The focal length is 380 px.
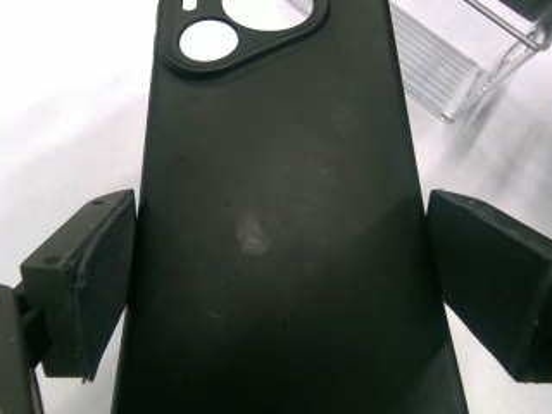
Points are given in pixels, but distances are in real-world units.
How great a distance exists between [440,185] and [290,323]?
0.685 feet

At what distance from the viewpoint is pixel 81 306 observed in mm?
64

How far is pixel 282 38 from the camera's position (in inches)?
4.60

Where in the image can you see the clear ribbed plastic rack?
(449, 64)

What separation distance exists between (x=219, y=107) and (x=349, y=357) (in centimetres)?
7.3

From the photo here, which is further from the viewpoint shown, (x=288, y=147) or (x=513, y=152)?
(x=513, y=152)

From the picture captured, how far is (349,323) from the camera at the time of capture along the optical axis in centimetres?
8.6

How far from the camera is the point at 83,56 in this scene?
209 millimetres

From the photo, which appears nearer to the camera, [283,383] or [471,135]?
[283,383]

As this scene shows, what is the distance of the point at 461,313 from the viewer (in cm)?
8.7

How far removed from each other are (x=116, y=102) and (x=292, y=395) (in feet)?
0.600

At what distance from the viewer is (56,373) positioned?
0.216 feet

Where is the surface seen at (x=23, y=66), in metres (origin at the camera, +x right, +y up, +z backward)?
(-0.139, 0.078, -0.193)

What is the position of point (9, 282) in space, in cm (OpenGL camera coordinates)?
(-11.2, -3.1, -14.6)

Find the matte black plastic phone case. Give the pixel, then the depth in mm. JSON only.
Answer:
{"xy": [282, 216], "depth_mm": 94}

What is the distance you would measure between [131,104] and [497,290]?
19.5 centimetres

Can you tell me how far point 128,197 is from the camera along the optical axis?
0.090 metres

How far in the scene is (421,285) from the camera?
0.091 metres

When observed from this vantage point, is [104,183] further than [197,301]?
Yes
